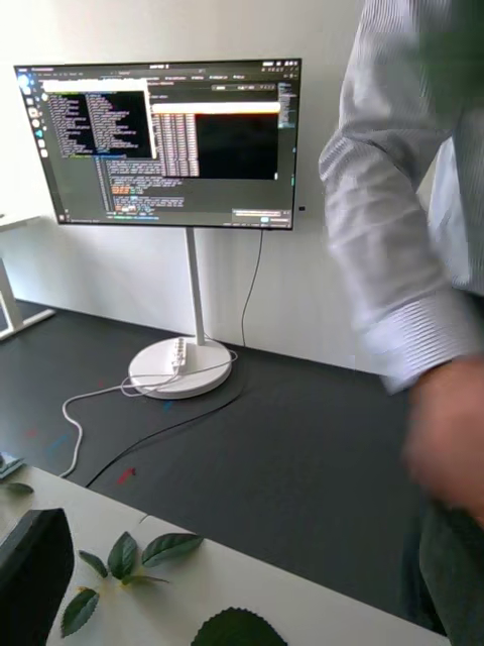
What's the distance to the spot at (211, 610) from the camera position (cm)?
Maybe 39.7 cm.
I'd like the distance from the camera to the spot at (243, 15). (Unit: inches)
Approximately 58.6 in.
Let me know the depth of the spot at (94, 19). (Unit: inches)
Estimated at 68.6 in.
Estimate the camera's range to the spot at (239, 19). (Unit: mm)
1499 mm or so.
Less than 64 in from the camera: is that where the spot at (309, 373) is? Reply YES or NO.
NO
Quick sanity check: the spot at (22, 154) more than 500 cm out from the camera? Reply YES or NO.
NO
